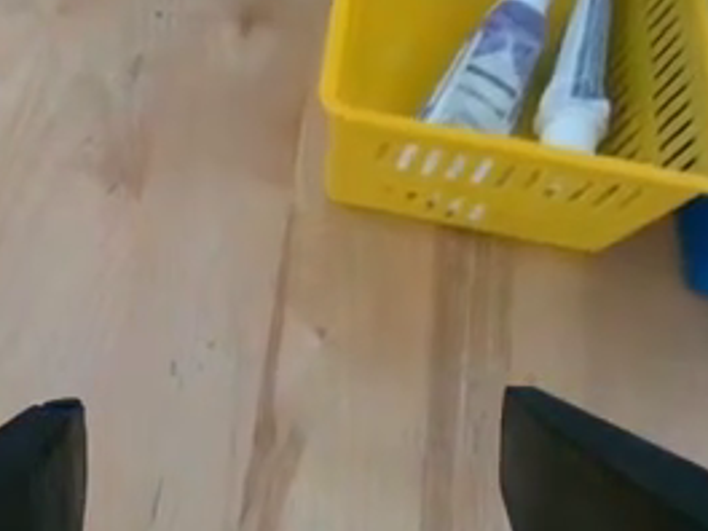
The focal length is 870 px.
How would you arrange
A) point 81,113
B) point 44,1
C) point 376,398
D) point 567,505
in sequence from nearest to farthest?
1. point 567,505
2. point 376,398
3. point 81,113
4. point 44,1

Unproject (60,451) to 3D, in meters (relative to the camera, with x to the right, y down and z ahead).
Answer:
(-0.030, 0.019, 0.086)

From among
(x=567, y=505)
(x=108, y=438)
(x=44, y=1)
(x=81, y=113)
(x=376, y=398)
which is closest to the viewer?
(x=567, y=505)

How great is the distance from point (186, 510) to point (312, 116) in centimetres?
14.1

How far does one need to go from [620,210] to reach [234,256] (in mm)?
111

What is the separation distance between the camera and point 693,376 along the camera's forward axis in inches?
10.96

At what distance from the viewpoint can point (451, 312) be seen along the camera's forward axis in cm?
27.1

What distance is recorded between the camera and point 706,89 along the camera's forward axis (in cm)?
26.2

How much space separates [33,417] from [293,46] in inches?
9.54

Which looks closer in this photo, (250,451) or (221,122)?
(250,451)

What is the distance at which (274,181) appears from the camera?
281 millimetres

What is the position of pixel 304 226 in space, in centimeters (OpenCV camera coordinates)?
(-1.7, -1.2, 27.4)

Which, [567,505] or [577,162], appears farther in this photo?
[577,162]

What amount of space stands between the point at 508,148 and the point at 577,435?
0.148 metres

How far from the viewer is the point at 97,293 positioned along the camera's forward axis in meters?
0.246

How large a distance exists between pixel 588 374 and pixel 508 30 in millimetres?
119

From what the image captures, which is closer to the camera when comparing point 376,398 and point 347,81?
point 376,398

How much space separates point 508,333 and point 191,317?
0.095 metres

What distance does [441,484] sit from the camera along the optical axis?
242 mm

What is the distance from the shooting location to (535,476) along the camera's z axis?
0.328ft

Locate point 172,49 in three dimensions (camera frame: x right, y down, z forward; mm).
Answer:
(-64, -76, 302)

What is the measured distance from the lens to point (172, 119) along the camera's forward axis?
0.937 feet

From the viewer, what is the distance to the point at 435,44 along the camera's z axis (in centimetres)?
33.0
